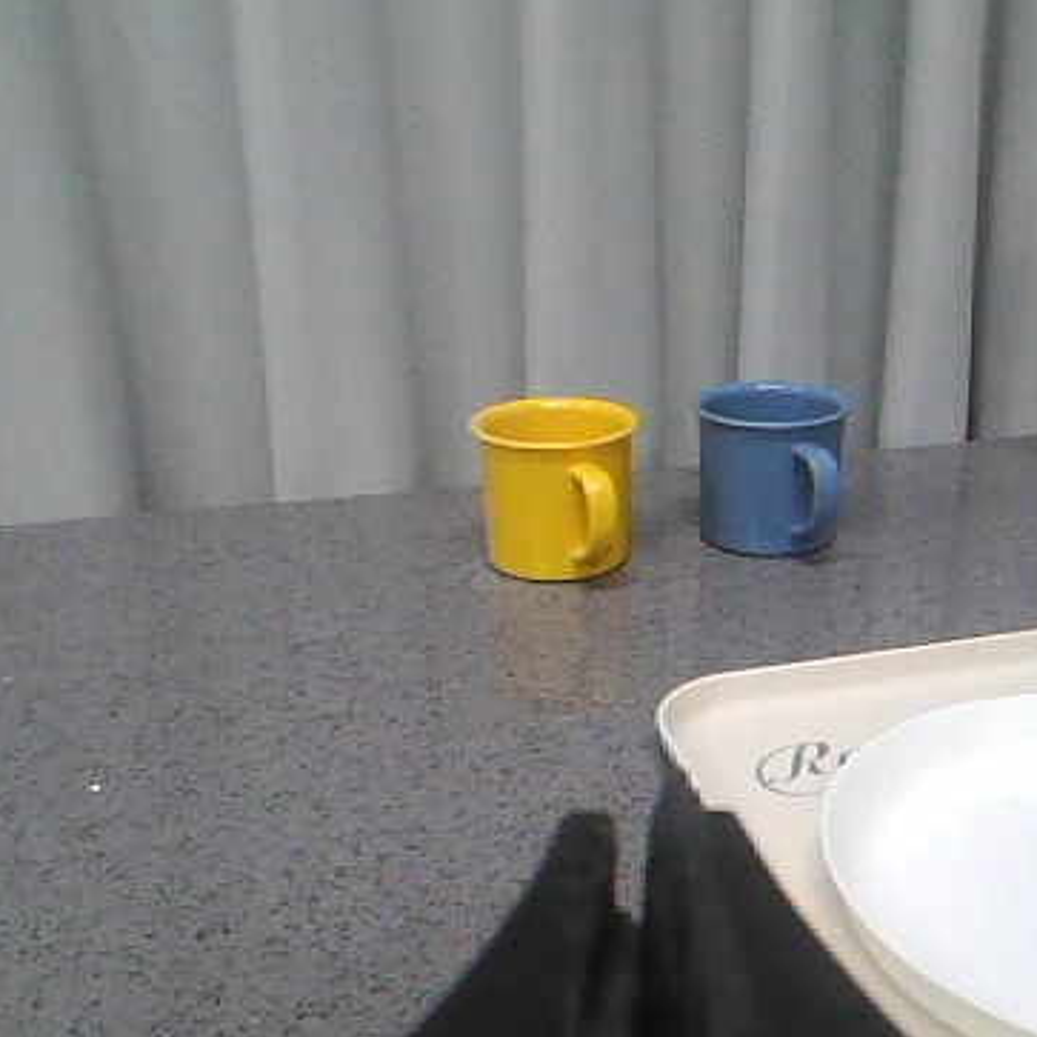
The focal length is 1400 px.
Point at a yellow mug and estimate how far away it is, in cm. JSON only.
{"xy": [555, 452], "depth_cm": 61.7}
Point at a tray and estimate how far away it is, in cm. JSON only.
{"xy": [758, 738], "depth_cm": 50.2}
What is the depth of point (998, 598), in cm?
62.5
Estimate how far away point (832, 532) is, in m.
0.703
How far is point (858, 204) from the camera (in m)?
0.794
